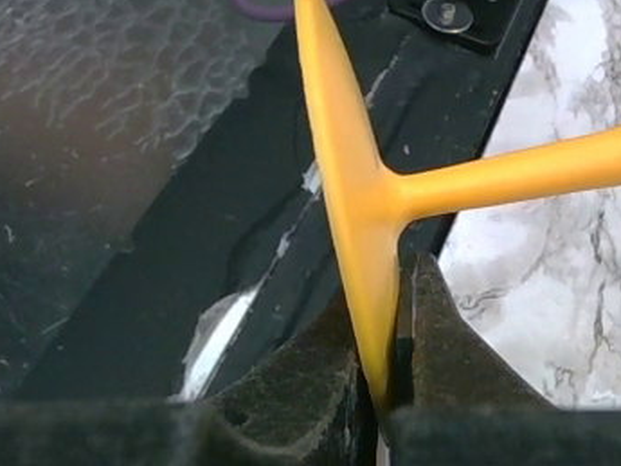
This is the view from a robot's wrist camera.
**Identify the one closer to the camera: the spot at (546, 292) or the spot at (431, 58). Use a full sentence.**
Between the spot at (546, 292) and the spot at (431, 58), the one more in the foreground is the spot at (546, 292).

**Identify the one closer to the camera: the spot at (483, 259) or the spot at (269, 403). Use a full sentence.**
Between the spot at (483, 259) and the spot at (269, 403), the one more in the foreground is the spot at (269, 403).

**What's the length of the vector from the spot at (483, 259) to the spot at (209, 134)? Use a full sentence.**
Taking depth into account, the spot at (483, 259) and the spot at (209, 134) are 14.6 centimeters apart.

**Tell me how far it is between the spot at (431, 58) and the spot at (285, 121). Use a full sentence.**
From the spot at (431, 58) to the spot at (285, 121) it is 9.5 centimeters.

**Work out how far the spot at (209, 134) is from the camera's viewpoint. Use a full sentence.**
Seen from the camera, the spot at (209, 134) lies at a depth of 39.0 centimeters.

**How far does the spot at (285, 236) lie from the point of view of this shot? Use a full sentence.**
From where the picture was taken, the spot at (285, 236) is about 36.0 centimeters away.

